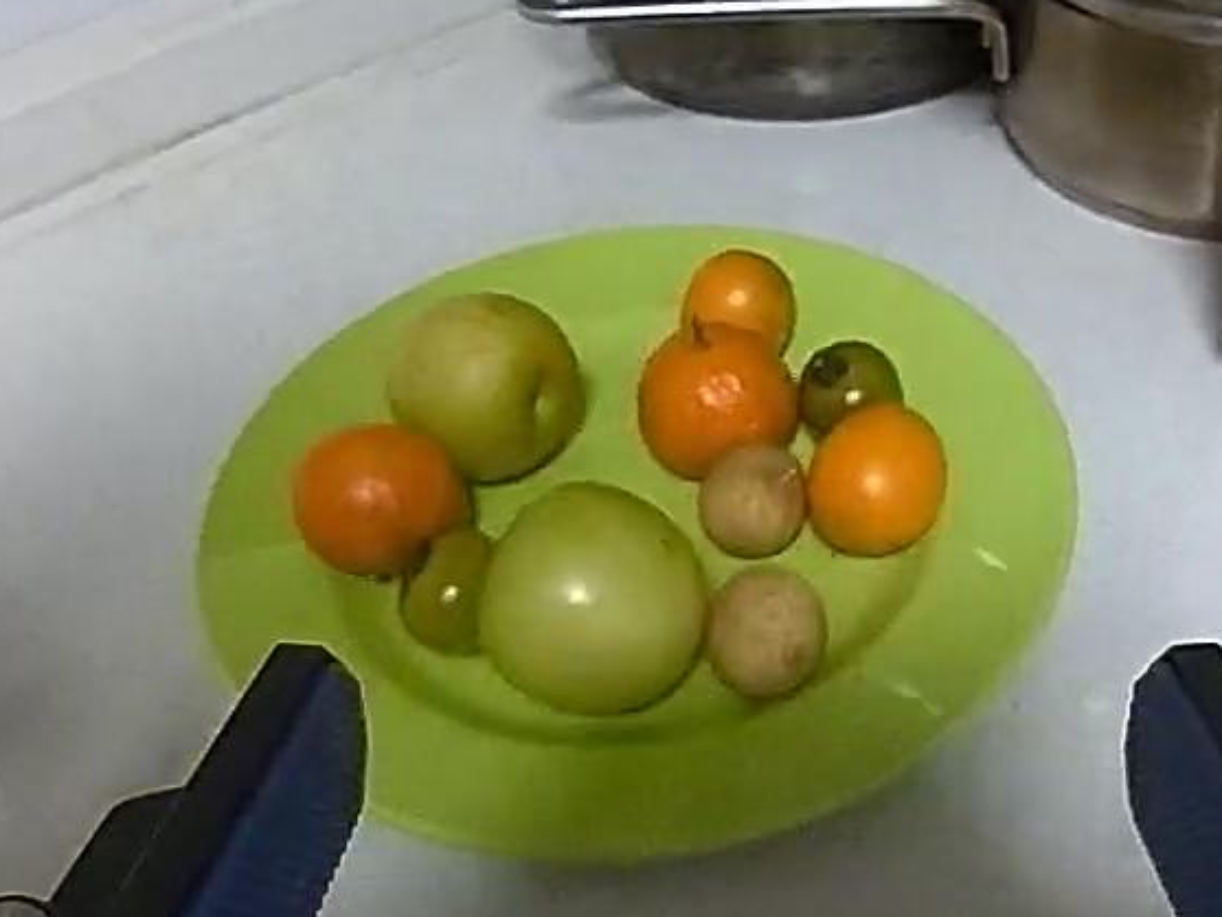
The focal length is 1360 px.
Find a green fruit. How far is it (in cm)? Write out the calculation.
Pixel: (597, 582)
Opposite edges: (559, 709), (634, 496)
Size in the image = √((634 - 559)² + (709 - 496)²) = 226 px
Real size ≈ 4.8 cm
Distance from the camera = focal length · real size / size in the image = 1360 · 4.8 / 226 = 28.9 cm
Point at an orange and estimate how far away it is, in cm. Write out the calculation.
Pixel: (878, 472)
Opposite edges: (877, 404), (877, 553)
Size in the image = 553 - 404 = 149 px
Real size ≈ 3.5 cm
Distance from the camera = focal length · real size / size in the image = 1360 · 3.5 / 149 = 31.9 cm
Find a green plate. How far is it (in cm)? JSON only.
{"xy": [926, 630], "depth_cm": 29.0}
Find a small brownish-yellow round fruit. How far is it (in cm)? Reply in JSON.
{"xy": [755, 503], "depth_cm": 31.0}
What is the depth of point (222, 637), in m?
0.292
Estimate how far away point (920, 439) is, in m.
0.315
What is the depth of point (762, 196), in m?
0.471
